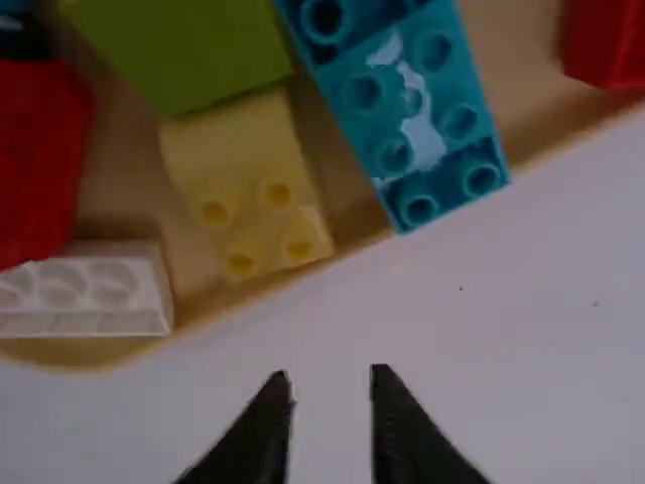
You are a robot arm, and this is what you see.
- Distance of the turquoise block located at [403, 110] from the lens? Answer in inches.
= 3.4
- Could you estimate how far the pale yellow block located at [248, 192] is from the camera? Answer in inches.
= 3.9
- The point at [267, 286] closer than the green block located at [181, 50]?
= No
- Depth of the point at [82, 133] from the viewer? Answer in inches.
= 3.6
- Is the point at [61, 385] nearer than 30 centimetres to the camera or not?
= Yes
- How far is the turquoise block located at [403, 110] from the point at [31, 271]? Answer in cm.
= 11.2
